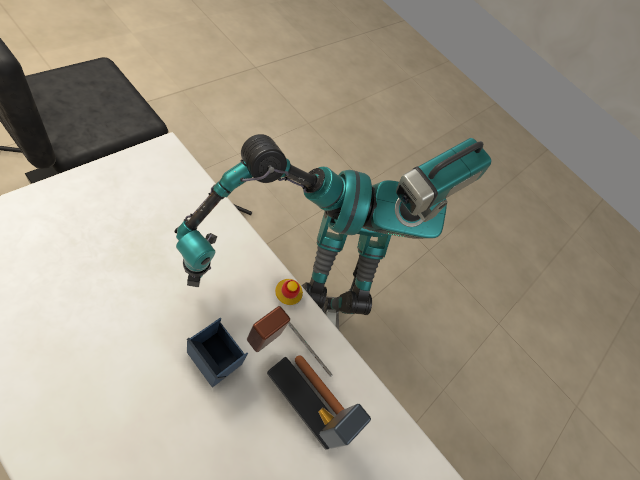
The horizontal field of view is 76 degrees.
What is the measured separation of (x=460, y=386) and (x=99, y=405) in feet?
5.866

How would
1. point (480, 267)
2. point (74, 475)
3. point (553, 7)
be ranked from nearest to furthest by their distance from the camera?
point (74, 475), point (480, 267), point (553, 7)

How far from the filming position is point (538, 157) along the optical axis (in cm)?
342.2

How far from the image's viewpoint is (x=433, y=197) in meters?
1.006

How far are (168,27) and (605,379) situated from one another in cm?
370.6

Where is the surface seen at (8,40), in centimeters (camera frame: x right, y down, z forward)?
(-187.6, -120.1, 245.5)

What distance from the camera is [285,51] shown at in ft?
10.359

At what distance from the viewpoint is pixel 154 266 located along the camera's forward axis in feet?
4.005

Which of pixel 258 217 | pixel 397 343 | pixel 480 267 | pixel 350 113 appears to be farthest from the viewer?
pixel 350 113

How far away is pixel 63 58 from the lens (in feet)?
8.225

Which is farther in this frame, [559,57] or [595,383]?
[559,57]

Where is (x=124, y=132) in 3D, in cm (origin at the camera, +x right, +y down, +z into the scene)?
(-80.7, -44.4, 168.3)

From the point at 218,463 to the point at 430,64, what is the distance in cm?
361.0

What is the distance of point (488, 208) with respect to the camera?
293.5 centimetres

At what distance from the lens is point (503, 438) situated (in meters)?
2.106

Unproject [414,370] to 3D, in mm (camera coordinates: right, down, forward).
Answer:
(499, 688, 2151)

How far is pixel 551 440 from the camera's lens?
7.143 ft

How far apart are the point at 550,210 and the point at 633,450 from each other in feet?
5.369

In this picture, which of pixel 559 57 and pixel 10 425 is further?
pixel 559 57

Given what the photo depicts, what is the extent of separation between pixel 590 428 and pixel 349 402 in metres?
1.891

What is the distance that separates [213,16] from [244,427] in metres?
3.066

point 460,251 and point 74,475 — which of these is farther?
point 460,251

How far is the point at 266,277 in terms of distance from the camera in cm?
130.7
